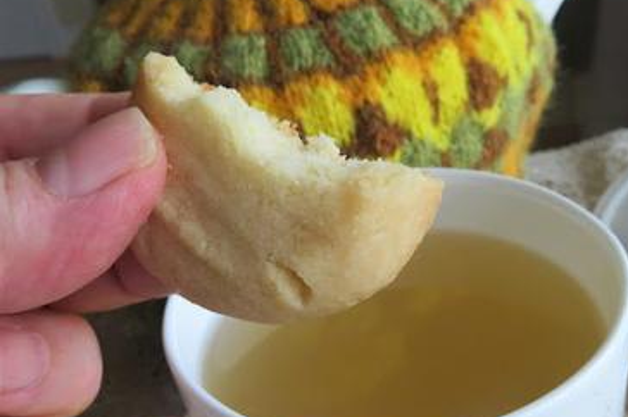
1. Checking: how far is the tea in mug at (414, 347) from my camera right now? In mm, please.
293 millimeters
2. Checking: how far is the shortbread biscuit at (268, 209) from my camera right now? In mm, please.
231 millimeters
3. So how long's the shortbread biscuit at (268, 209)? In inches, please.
2.0 inches
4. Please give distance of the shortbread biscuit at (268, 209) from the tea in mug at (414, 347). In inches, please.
2.8 inches
